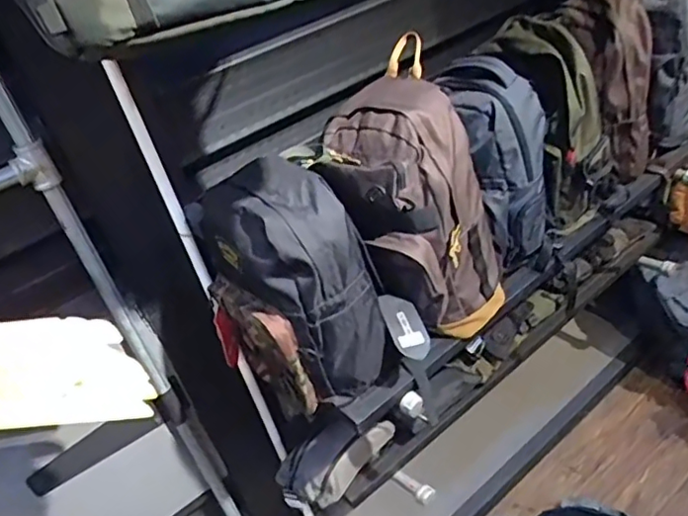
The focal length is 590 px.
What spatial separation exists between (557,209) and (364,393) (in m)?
0.594

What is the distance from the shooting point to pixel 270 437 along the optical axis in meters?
1.420

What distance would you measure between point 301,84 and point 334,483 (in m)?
0.824

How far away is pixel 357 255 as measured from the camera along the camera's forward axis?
95.5 cm

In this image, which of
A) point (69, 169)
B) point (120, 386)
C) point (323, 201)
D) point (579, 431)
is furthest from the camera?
point (579, 431)

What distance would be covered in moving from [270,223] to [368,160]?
0.206 metres

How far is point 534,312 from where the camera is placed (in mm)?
1533

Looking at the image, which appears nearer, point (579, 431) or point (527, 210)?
point (527, 210)

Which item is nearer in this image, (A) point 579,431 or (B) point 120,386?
(B) point 120,386

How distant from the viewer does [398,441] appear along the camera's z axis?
4.542 feet

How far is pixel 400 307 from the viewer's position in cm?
104.3

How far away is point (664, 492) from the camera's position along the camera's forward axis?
61.36 inches

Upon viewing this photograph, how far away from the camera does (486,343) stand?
4.661 feet

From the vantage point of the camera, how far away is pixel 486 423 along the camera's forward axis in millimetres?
1895

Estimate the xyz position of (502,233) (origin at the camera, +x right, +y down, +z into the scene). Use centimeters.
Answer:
(31.1, -4.7, 115.9)

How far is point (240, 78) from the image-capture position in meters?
1.143

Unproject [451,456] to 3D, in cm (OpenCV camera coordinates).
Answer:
(33.6, 62.1, 185.3)

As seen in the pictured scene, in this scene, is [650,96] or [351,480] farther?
[650,96]

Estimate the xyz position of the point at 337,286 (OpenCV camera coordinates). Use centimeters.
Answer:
(-1.0, 4.5, 93.4)

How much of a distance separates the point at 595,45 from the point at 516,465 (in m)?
1.241

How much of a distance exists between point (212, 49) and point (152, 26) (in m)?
0.603

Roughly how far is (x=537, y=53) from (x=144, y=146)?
0.775 meters

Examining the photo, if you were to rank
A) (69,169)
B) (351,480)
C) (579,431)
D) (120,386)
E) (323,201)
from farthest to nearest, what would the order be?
(579,431)
(351,480)
(69,169)
(323,201)
(120,386)
